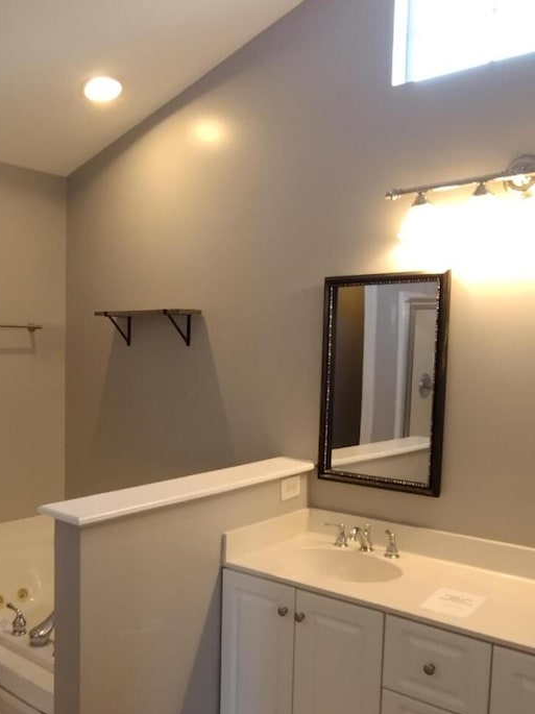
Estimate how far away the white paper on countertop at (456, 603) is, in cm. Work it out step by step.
Edges: (425, 599), (479, 608)
True size ≈ 14.2 cm
Apparent size = √((479 - 425)² + (608 - 599)²) = 55 px
Focal length ≈ 710 px
Distance from the camera = focal length · true size / apparent size = 710 · 14.2 / 55 = 183.3 cm
